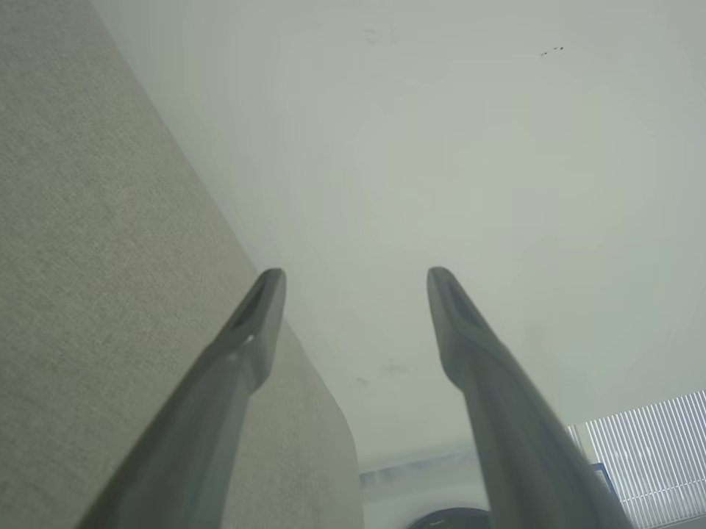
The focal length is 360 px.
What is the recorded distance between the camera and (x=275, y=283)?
0.315 feet

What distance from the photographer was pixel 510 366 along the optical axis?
0.070 m

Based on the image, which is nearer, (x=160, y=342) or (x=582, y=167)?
(x=160, y=342)

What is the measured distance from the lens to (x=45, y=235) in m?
0.197

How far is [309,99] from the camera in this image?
0.524 metres

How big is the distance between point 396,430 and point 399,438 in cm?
5.0

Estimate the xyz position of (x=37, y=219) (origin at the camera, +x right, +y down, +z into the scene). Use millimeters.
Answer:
(-170, -24, 195)

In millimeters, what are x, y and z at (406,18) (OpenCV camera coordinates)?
(72, -338, 474)

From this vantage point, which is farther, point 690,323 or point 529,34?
point 690,323

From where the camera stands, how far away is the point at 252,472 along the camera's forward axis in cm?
31.7

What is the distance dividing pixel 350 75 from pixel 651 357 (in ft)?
3.634

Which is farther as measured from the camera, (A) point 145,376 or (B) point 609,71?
(B) point 609,71

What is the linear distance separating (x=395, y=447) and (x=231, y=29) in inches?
46.08

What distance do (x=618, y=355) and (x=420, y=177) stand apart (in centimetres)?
83.5

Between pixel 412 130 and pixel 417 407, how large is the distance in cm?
78.4

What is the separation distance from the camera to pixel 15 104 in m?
0.199

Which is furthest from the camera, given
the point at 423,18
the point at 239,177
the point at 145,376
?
the point at 239,177

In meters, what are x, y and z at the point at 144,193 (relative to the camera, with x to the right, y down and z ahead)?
(-0.168, -0.058, 0.293)

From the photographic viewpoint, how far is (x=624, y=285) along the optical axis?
83.3 centimetres

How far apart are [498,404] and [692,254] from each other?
106.7 centimetres

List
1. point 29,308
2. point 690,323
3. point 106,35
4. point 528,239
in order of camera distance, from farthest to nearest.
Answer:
point 690,323
point 528,239
point 106,35
point 29,308

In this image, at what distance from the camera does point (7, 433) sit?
0.506 feet

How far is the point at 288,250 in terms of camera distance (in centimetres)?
67.4
